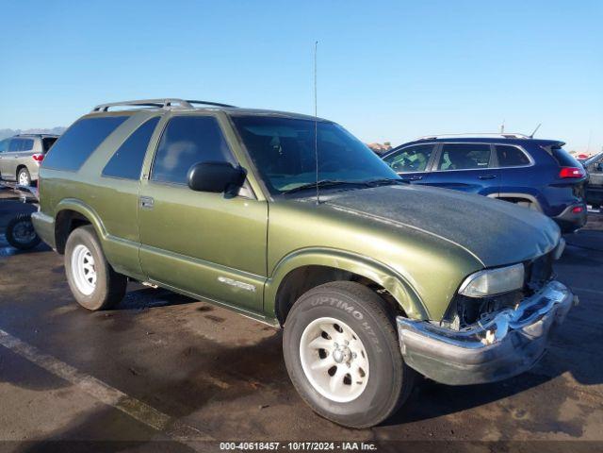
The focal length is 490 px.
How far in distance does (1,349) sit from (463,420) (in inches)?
138

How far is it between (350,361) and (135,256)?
213 centimetres

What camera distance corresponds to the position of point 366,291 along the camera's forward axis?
2.79m

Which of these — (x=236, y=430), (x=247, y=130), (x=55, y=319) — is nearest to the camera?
(x=236, y=430)

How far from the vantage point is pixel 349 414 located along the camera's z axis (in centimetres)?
283

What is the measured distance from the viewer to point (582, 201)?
7250 mm

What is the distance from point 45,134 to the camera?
53.8 ft

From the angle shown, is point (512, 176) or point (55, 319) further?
point (512, 176)

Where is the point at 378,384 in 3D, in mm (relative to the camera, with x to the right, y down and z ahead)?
(417, 856, 2682)

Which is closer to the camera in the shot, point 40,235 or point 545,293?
point 545,293

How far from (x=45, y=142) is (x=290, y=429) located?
1594cm

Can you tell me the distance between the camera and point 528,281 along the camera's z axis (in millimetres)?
3090

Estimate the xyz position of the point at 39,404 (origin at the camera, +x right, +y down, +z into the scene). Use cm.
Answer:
(-165, 112, 311)

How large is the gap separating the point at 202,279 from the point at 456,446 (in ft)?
6.56

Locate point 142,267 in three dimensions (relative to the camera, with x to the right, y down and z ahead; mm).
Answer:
(-1317, 340, 4102)

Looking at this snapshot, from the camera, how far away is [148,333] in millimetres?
4316

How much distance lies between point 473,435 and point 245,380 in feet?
4.97

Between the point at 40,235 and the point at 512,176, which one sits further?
the point at 512,176

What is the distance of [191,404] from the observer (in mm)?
3125

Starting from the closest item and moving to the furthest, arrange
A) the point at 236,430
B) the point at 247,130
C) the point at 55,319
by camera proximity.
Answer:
1. the point at 236,430
2. the point at 247,130
3. the point at 55,319

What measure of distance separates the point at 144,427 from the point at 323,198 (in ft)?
5.75

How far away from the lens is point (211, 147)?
3.70 metres

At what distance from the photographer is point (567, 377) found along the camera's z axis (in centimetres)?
354
